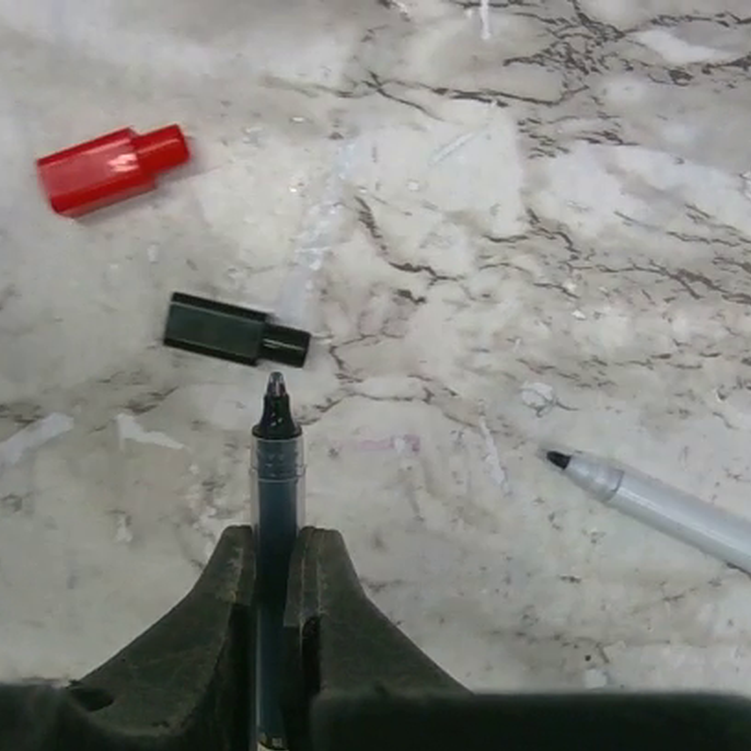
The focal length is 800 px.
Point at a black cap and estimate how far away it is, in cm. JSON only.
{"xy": [216, 330], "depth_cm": 18.4}
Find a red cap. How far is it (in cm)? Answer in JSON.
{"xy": [96, 173], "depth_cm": 18.1}
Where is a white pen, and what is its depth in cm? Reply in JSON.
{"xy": [628, 492], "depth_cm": 18.7}
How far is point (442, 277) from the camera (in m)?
0.189
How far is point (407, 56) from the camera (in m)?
0.182
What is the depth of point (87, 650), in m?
0.212
